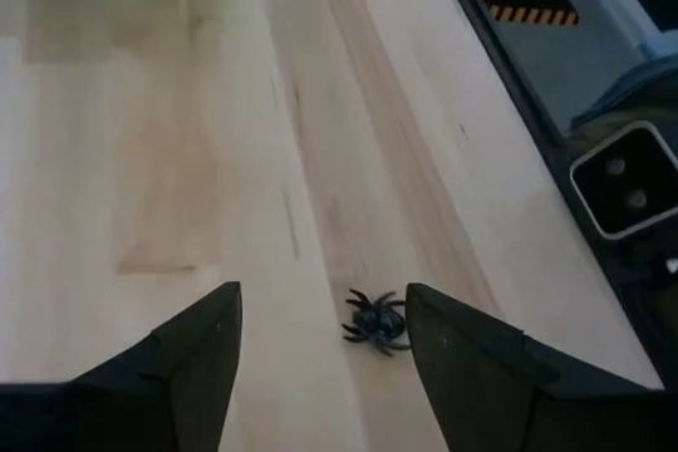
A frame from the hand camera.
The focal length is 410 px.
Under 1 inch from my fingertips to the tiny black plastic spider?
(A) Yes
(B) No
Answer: B
